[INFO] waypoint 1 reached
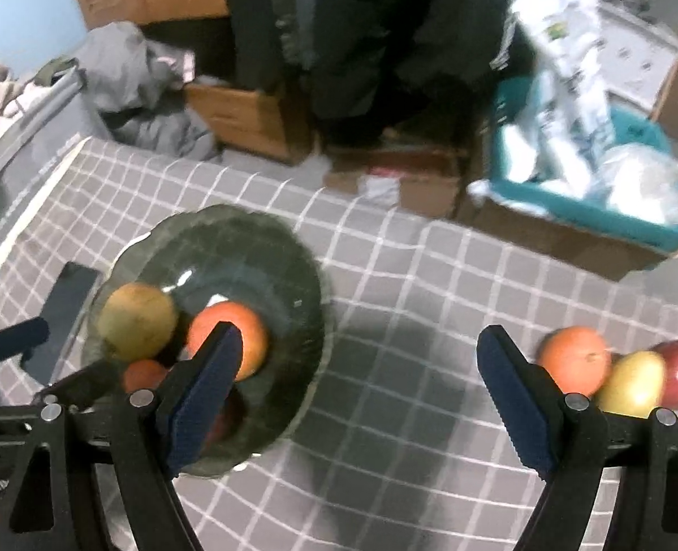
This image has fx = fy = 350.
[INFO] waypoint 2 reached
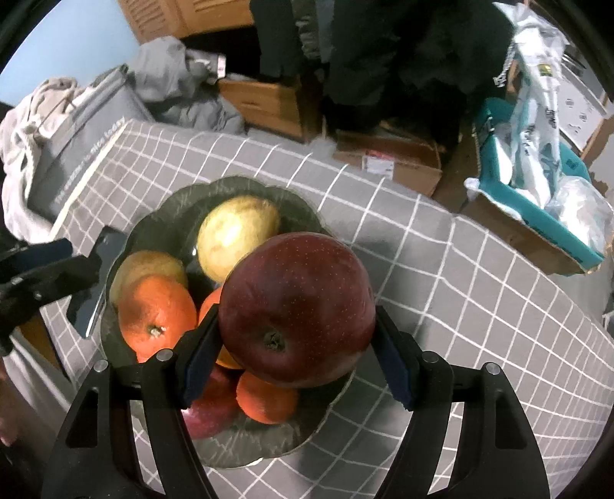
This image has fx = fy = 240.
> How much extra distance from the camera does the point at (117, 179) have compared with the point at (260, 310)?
22.3 cm.
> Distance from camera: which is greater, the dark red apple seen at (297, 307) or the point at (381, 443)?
The point at (381, 443).
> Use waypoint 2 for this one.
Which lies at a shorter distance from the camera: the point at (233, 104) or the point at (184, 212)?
The point at (184, 212).
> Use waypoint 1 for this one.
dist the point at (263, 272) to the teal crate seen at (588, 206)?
40.0 cm.
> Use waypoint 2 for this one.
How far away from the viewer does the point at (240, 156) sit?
25.2 cm.
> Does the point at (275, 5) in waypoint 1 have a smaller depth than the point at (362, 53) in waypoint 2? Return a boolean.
False
